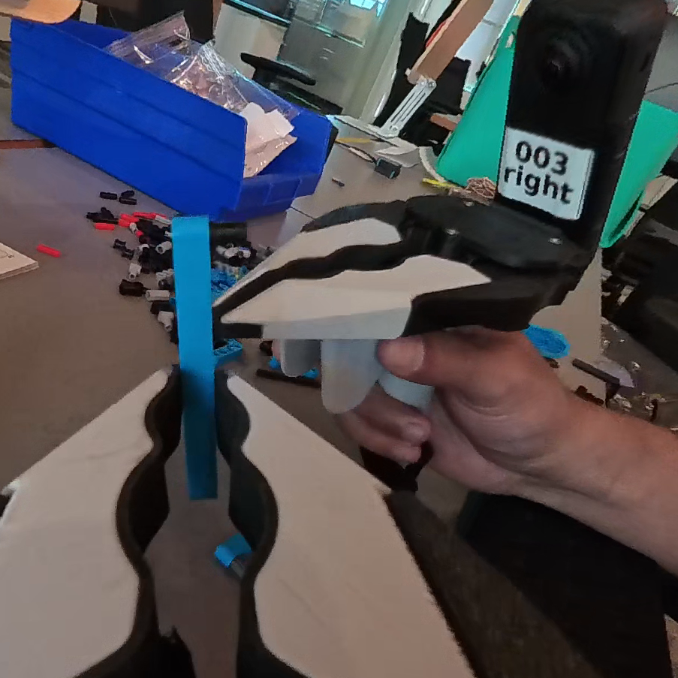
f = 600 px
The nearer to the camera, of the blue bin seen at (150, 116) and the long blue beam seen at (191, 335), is the long blue beam.
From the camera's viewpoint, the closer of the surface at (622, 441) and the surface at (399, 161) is the surface at (622, 441).
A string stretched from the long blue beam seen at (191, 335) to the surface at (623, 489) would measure 0.26m.
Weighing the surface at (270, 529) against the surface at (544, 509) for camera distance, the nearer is the surface at (270, 529).
